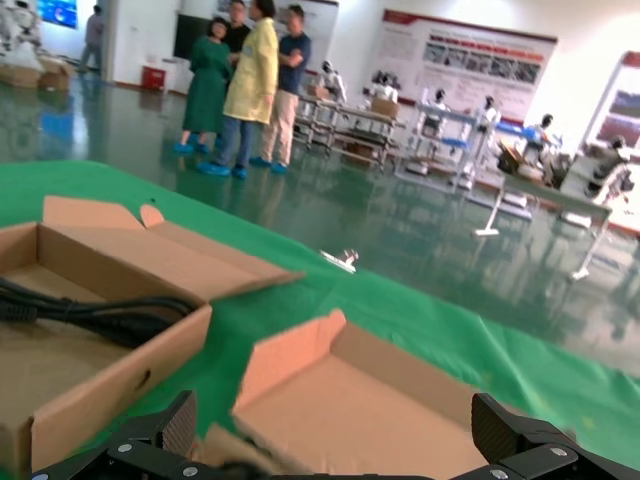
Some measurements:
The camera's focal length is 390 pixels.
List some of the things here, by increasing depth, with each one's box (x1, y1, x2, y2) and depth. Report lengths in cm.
1. open cardboard box: [0, 197, 300, 473]; 31.5 cm
2. open cardboard box: [233, 311, 486, 478]; 36.1 cm
3. black power cable: [0, 278, 197, 348]; 36.5 cm
4. humanoid robot: [522, 114, 554, 167]; 424.6 cm
5. humanoid robot: [461, 95, 501, 189]; 447.5 cm
6. open cardboard box: [370, 97, 400, 119]; 457.9 cm
7. open cardboard box: [38, 57, 74, 91]; 470.5 cm
8. humanoid robot: [416, 89, 449, 138]; 481.2 cm
9. wall poster board: [369, 10, 558, 123]; 484.9 cm
10. humanoid robot: [371, 72, 398, 103]; 489.1 cm
11. open cardboard box: [307, 85, 330, 100]; 497.7 cm
12. humanoid robot: [318, 61, 347, 104]; 512.8 cm
13. black display screen: [173, 15, 210, 59]; 541.9 cm
14. red box: [142, 66, 166, 91]; 547.2 cm

